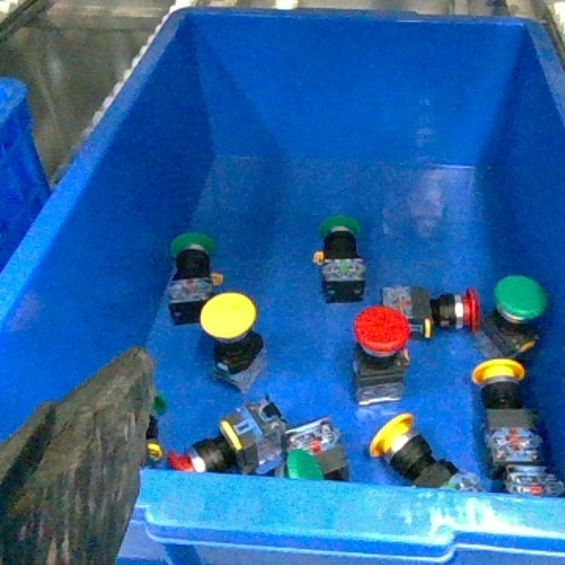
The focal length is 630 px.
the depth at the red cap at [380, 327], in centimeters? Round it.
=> Around 44 centimeters.
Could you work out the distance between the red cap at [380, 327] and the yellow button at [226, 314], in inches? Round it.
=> approx 4 inches
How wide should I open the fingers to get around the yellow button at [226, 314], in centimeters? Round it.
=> I'd say 4 centimeters.
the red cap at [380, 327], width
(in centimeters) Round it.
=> 4 centimeters, roughly.
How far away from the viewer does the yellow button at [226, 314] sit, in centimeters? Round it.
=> It's 45 centimeters away.
